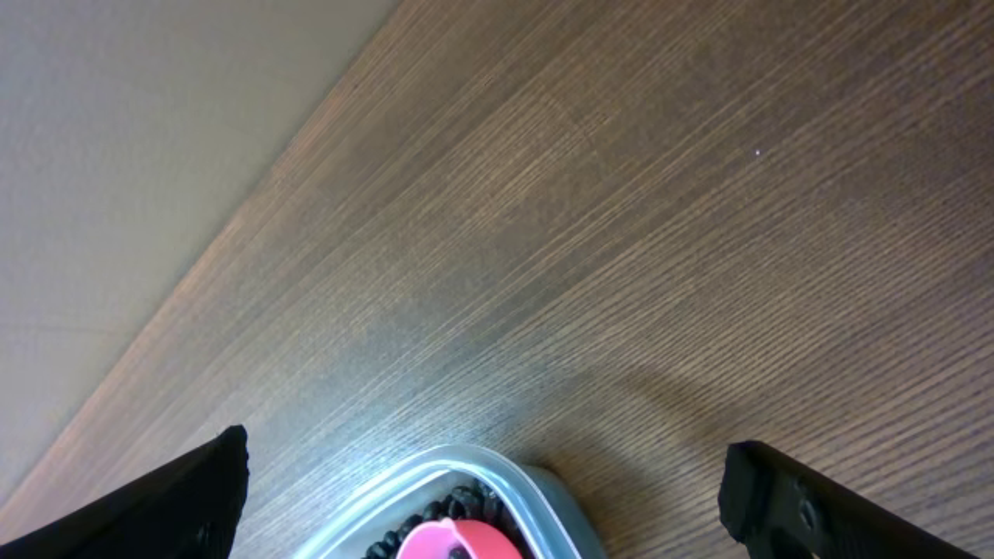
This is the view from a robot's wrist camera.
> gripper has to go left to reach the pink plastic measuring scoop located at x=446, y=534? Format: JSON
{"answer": true}
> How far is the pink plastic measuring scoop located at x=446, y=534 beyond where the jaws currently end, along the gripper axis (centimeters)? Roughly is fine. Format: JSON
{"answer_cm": 8}
